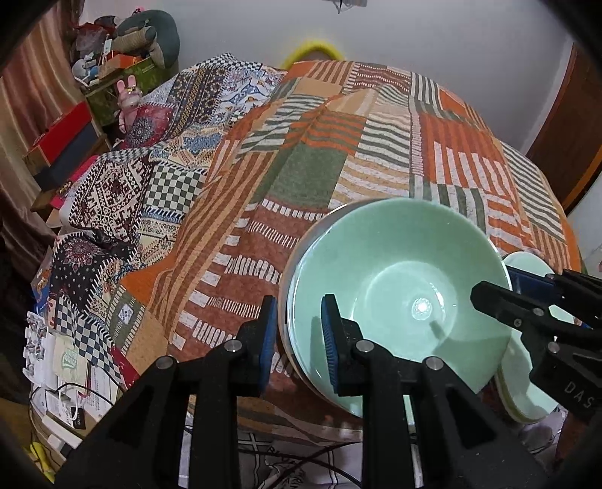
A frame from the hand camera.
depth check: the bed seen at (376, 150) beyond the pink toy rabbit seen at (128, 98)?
No
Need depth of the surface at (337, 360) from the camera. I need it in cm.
7.4 centimetres
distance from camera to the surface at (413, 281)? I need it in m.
0.156 metres
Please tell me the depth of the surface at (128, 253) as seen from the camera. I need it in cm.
38.7 centimetres
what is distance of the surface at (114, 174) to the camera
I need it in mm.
400 millimetres
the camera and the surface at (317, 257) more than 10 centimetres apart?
Yes
